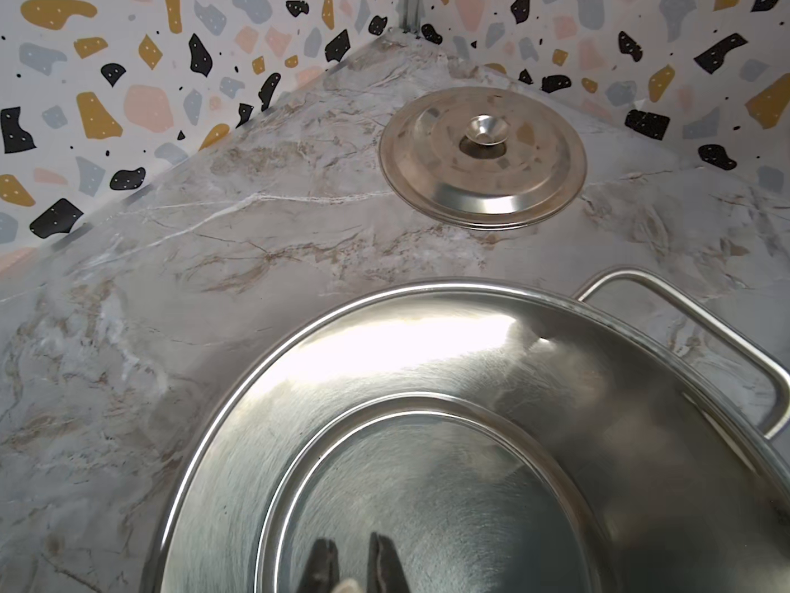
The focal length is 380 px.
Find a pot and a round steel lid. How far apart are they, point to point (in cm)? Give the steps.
Pot: pixel (602, 522), depth ≈ 25.9 cm
Round steel lid: pixel (482, 156), depth ≈ 46.7 cm
Difference in the image plane ≈ 33.2 cm
Depth difference = 46.7 - 25.9 = 20.8 cm
Total distance = sqrt(difference in the image plane^2 + depth difference^2) = sqrt(33.2^2 + 20.8^2) = 39.2 cm
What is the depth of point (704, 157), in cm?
52.2
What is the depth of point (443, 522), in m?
0.295
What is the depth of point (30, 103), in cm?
39.0
